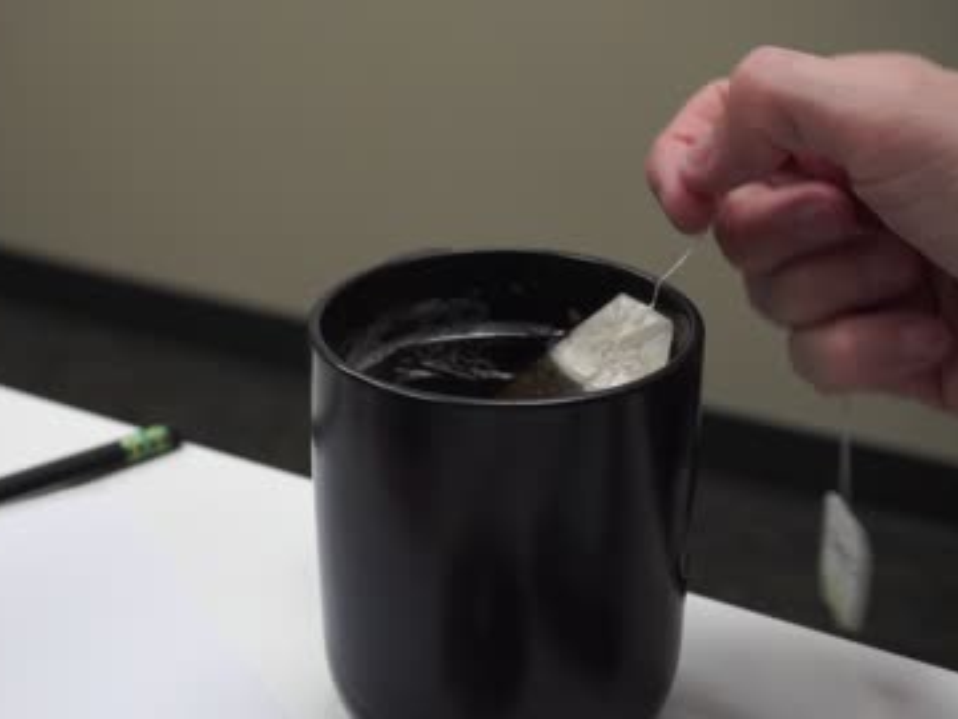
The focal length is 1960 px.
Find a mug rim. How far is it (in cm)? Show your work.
Position in the image: (501, 400)
Edge pixels: (310, 326), (703, 339)
Apparent size = √((703 − 310)² + (339 − 326)²) = 393 px
Actual size ≈ 8.6 cm
Distance from the camera = focal length × actual size / apparent size = 1960 × 8.6 / 393 = 42.9 cm
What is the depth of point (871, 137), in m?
0.44
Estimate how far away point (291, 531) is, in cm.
54.0
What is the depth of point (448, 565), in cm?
41.5
